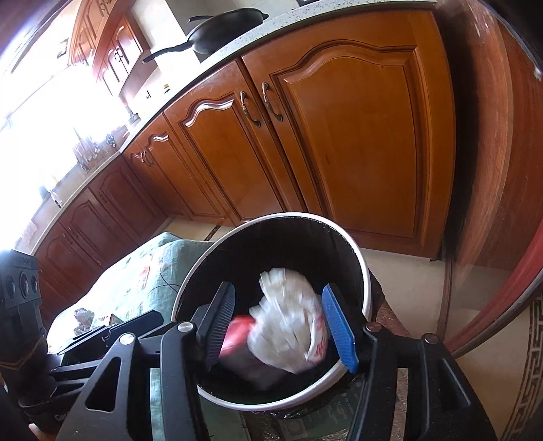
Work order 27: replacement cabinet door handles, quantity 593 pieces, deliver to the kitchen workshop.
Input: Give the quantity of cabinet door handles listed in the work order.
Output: 593 pieces
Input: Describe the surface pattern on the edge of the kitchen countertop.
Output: The countertop edge has a speckled, granite-like pattern in grey tones.
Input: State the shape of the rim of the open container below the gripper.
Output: round
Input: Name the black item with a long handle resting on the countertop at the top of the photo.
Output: a frying pan
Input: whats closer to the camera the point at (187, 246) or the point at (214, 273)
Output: point at (214, 273)
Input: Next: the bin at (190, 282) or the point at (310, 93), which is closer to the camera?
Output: bin at (190, 282)
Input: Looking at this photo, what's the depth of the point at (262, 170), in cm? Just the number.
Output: 65.8
